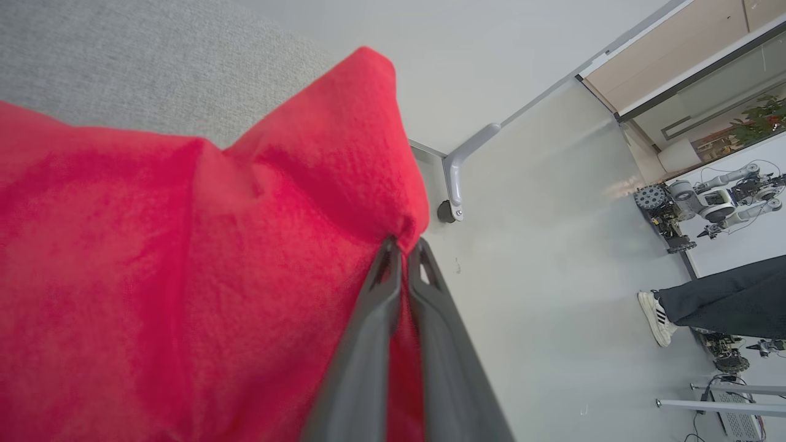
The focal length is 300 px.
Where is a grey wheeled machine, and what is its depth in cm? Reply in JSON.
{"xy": [707, 200], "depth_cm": 229.0}
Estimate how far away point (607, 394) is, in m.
1.143
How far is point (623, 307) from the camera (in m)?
1.528
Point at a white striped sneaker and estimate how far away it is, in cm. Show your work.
Location: (655, 318)
Opposite edges: (648, 292), (670, 342)
Apparent span = √((670 − 648)² + (342 − 292)²) = 55 px
Physical span ≈ 30.6 cm
Depth = focal length × physical span / apparent span = 300 × 30.6 / 55 = 166.9 cm
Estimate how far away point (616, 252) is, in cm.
175.6
